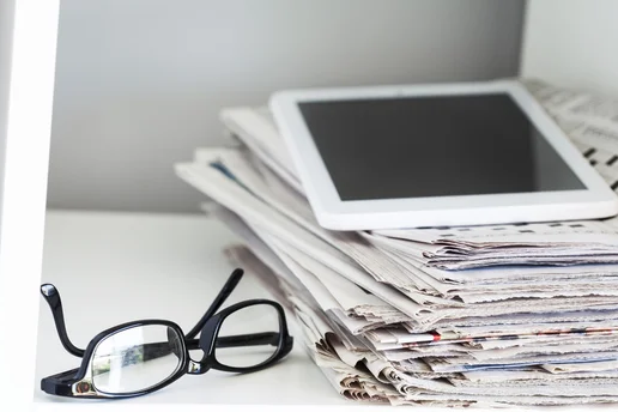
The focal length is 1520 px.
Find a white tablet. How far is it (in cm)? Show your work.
Location: (435, 157)
Endpoints: (284, 138), (603, 179)
Apparent size = √((603 - 284)² + (179 - 138)²) = 322 px
Real size ≈ 20.7 cm
Distance from the camera = focal length · real size / apparent size = 1520 · 20.7 / 322 = 97.7 cm
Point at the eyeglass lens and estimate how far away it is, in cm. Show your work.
Location: (137, 359)
Endpoints: (92, 376), (181, 343)
Apparent size = √((181 - 92)² + (376 - 343)²) = 95 px
Real size ≈ 5.1 cm
Distance from the camera = focal length · real size / apparent size = 1520 · 5.1 / 95 = 81.6 cm
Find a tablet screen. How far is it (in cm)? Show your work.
Location: (434, 146)
Endpoints: (311, 134), (577, 177)
Apparent size = √((577 - 311)² + (177 - 134)²) = 269 px
Real size ≈ 17.7 cm
Distance from the camera = focal length · real size / apparent size = 1520 · 17.7 / 269 = 100.0 cm
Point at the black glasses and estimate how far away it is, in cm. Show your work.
Location: (170, 349)
Endpoints: (43, 380), (285, 327)
Apparent size = √((285 - 43)² + (380 - 327)²) = 248 px
Real size ≈ 13.5 cm
Distance from the camera = focal length · real size / apparent size = 1520 · 13.5 / 248 = 82.7 cm
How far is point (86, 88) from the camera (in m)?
1.208
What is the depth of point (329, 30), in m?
1.240
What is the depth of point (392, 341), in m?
0.803
